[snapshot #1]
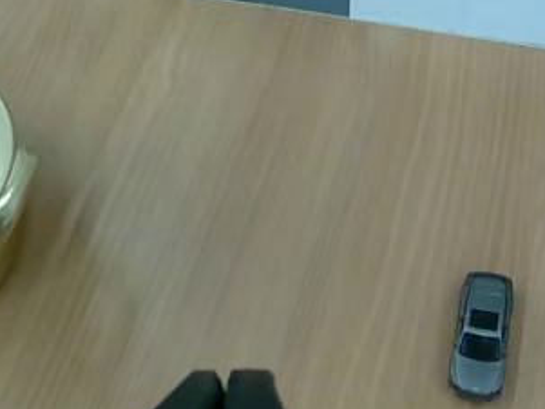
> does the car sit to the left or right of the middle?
Right
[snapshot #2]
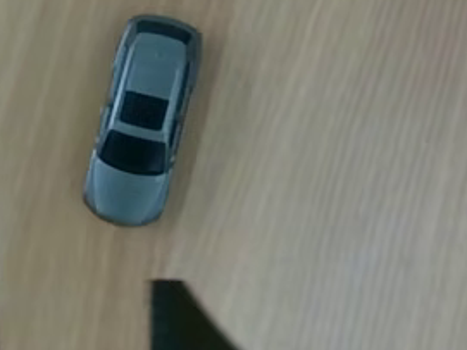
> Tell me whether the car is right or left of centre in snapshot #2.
Left
